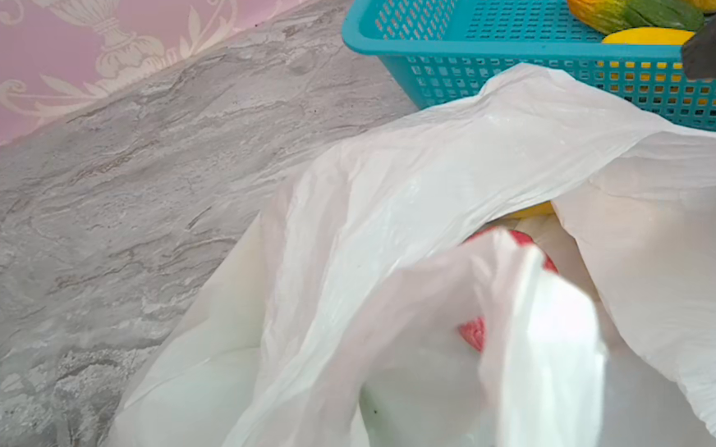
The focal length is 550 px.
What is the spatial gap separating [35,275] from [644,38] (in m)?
0.51

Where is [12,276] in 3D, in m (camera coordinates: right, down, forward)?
(-0.252, 0.033, 0.533)

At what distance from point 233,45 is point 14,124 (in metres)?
0.22

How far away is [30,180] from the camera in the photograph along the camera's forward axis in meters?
0.60

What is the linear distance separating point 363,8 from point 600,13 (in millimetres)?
212

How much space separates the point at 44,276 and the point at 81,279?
33 millimetres

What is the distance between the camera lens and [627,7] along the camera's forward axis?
1.410 feet

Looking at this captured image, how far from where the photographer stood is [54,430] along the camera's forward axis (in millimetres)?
435

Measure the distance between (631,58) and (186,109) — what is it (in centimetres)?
43.5

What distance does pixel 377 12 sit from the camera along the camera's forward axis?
43.8cm

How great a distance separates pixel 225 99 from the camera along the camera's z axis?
0.59 metres

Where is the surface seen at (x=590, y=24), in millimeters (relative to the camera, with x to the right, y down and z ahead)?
(214, -174, 465)

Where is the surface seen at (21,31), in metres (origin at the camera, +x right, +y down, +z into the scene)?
(-0.300, -0.175, 0.616)

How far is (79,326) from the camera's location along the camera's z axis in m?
0.48

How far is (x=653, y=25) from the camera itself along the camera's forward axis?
419 millimetres

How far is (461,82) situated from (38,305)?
351 millimetres

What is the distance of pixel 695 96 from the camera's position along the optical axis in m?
0.34

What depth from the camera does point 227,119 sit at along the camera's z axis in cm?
57.2
